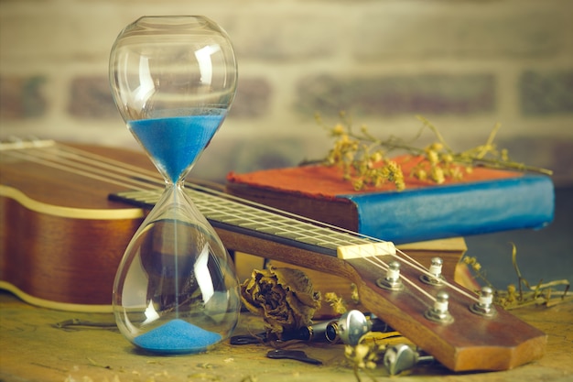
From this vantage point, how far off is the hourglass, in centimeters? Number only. 64.2
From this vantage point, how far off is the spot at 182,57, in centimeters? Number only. 64.3
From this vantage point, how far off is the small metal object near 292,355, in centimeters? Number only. 65.7
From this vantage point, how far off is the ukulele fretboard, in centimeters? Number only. 73.3
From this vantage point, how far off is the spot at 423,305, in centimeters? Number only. 63.1
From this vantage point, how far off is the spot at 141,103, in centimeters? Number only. 64.5
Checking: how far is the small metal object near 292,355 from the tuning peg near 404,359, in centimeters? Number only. 6.4
